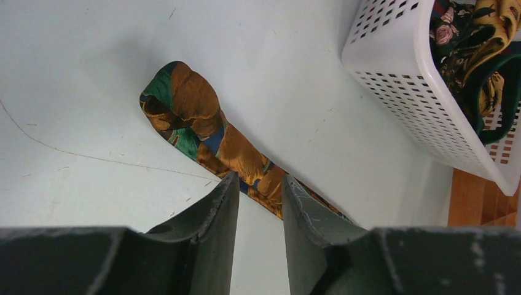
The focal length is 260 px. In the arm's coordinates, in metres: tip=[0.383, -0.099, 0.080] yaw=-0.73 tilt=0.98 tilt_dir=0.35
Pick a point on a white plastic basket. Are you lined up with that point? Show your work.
White plastic basket: at (386, 55)
Going straight down, the gripper lands at: (209, 167)
Offset right in the image ≈ 0.138 m
Offset up in the image ≈ 0.094 m
Image right, in the arm's axes = (cos(yaw), sin(yaw)) = (cos(-0.73), sin(-0.73)) = (0.745, -0.667)
Image up, in the arm's axes = (-sin(yaw), cos(yaw)) = (0.667, 0.745)
Move = offset right × image right + offset up × image up = 0.138 × (0.745, -0.667) + 0.094 × (0.667, 0.745) = (0.166, -0.022) m
Goal = tip + move = (0.383, -0.099) + (0.166, -0.022) = (0.549, -0.121) m
Distance to move = √(0.166² + (-0.022)²) = 0.167 m
Lined up (within 0.02 m)? 0.167 ≥ 0.02, so no
